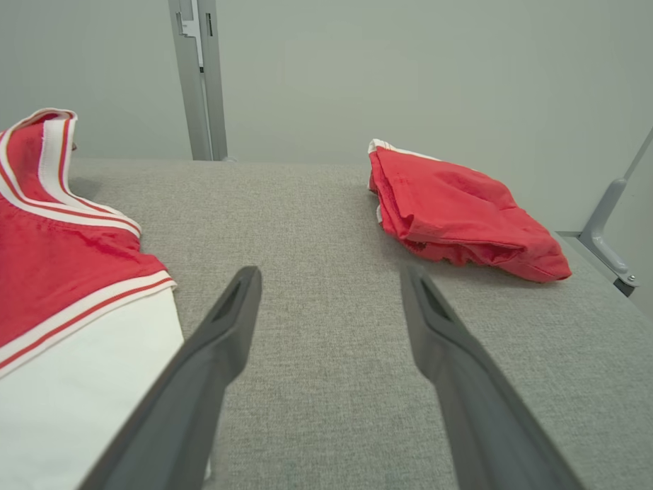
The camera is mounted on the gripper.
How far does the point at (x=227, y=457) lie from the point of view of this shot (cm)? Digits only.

15.8

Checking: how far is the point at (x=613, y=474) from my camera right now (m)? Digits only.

0.173

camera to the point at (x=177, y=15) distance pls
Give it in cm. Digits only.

57.5

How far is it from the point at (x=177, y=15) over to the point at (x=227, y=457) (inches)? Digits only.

26.6

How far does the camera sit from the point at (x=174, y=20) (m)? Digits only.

0.577

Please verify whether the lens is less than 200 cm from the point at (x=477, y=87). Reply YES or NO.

YES.

